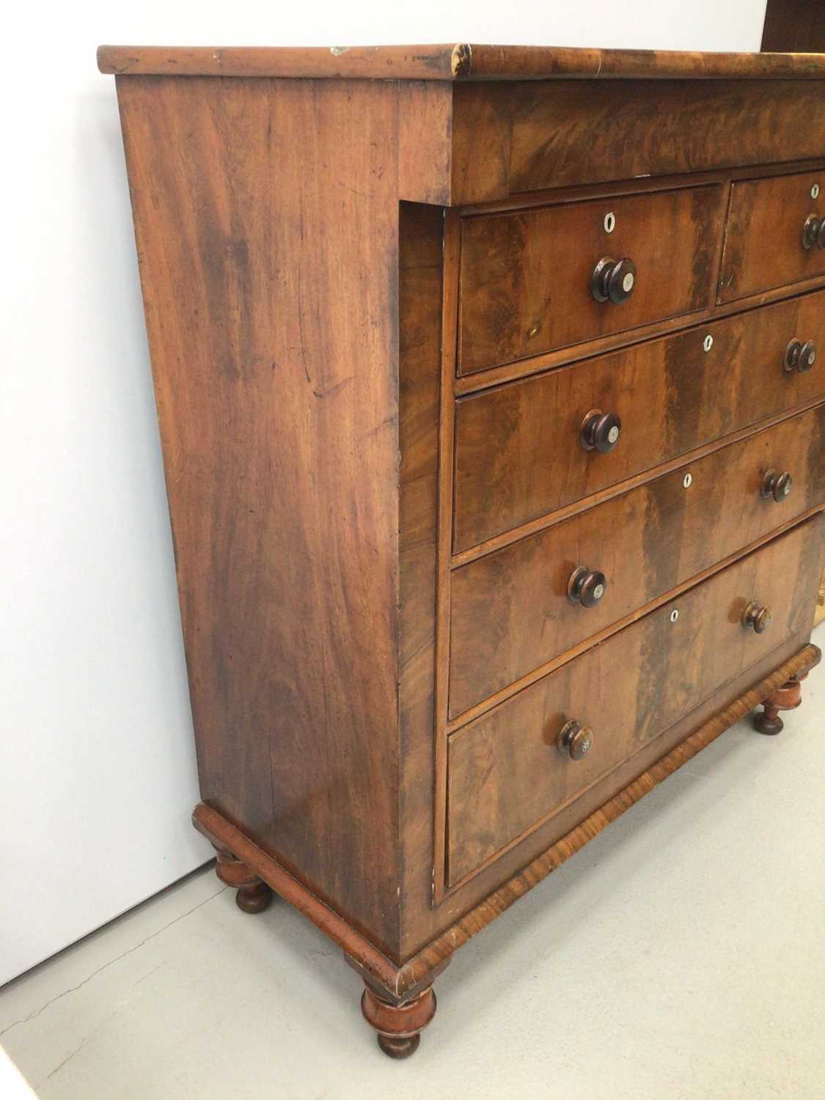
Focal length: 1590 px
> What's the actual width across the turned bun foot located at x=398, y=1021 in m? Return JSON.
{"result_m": 0.10}
